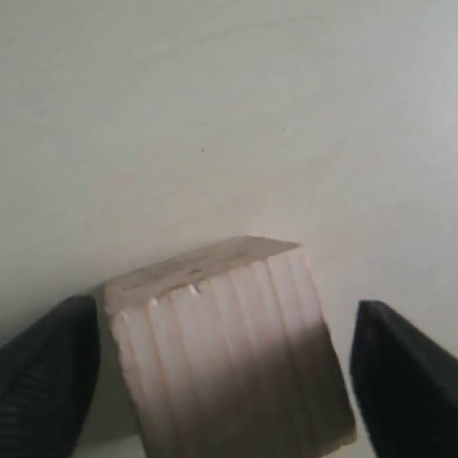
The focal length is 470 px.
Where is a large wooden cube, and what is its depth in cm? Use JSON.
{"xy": [231, 367], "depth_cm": 10.5}
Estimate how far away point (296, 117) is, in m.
0.161
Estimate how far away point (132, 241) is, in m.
0.148
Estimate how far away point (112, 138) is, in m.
0.147
